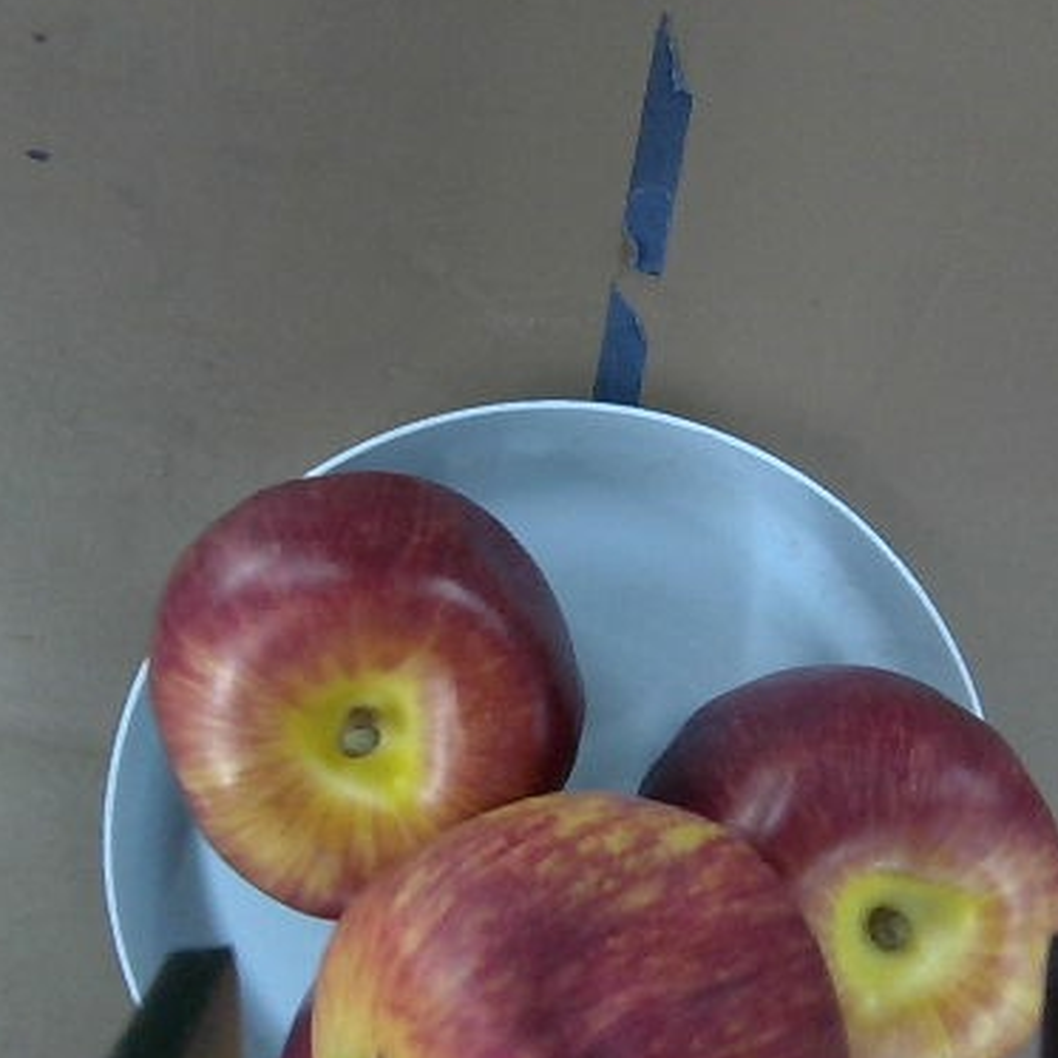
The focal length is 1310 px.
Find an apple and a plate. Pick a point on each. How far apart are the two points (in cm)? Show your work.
Apple: at (364, 653), depth ~ 21.0 cm
Plate: at (704, 568), depth ~ 27.5 cm
Difference in the image plane ~ 6.3 cm
Depth difference = 27.5 - 21.0 = 6.5 cm
Distance = sqrt(difference in the image plane**2 + depth difference**2) = sqrt(6.3**2 + 6.5**2) = 9.1 cm
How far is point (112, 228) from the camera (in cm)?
27.1
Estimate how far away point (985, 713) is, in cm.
28.4
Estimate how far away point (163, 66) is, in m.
0.27
